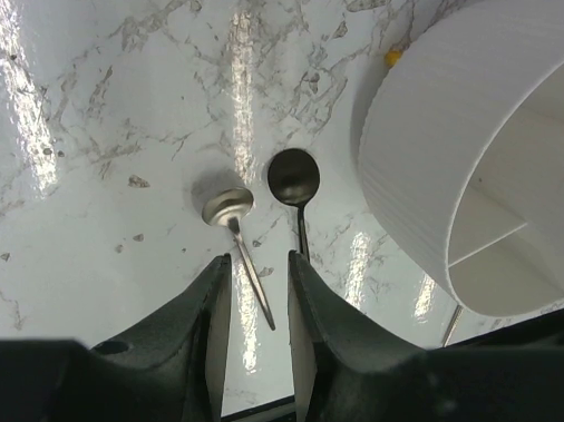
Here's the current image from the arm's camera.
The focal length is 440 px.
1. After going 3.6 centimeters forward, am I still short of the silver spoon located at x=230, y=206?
Yes
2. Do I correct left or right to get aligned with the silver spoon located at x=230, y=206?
left
